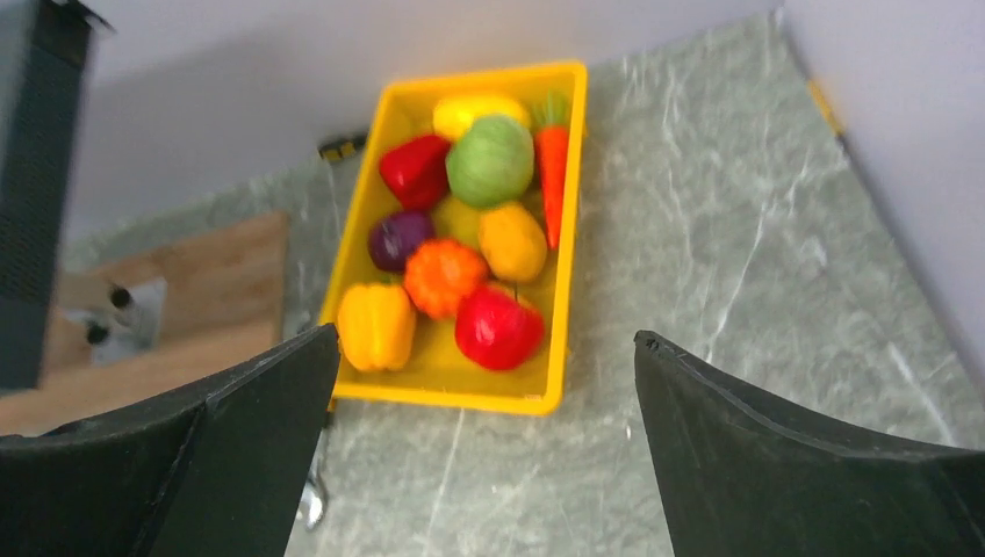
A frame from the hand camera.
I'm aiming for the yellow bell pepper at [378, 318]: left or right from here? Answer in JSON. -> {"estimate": "left"}
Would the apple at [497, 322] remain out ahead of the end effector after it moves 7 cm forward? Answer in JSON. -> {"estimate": true}
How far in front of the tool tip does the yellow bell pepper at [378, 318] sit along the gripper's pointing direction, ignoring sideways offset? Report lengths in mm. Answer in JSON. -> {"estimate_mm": 196}
